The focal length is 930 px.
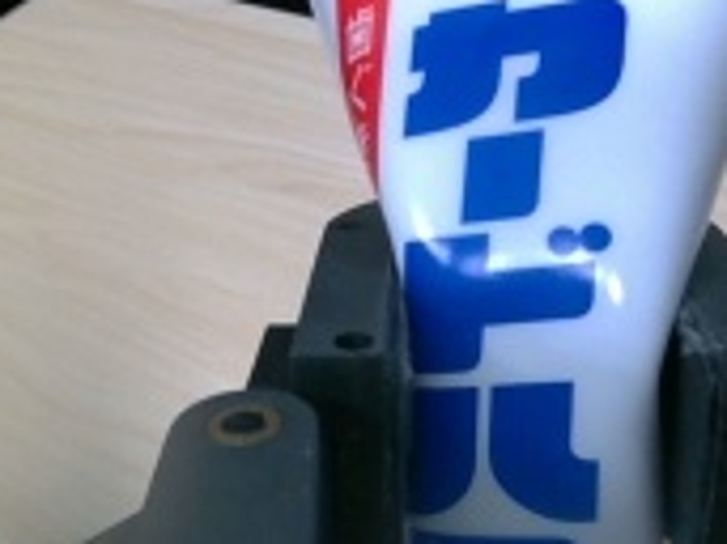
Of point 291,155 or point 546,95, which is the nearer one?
point 546,95

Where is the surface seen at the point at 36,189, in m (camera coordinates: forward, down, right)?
(0.423, -0.038, -0.146)

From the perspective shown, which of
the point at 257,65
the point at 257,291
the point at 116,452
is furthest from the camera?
the point at 257,65

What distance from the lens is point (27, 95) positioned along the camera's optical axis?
48.1 centimetres

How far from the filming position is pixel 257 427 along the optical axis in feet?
0.226

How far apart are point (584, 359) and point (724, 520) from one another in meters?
0.017

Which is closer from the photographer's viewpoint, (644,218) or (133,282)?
(644,218)

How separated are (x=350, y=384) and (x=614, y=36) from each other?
0.112ft

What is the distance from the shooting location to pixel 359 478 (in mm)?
73

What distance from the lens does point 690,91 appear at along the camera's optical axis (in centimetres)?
7.1

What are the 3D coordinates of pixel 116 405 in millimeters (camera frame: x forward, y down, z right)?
(327, 45, -84)

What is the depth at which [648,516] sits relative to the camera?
0.258 ft

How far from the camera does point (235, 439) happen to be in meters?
0.066

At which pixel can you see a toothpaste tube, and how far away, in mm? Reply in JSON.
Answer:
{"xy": [533, 201], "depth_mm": 75}

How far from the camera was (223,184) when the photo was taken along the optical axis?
0.399 metres

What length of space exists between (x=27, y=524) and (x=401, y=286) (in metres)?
0.256

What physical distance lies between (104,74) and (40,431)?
222 mm

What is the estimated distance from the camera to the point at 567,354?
0.252 ft
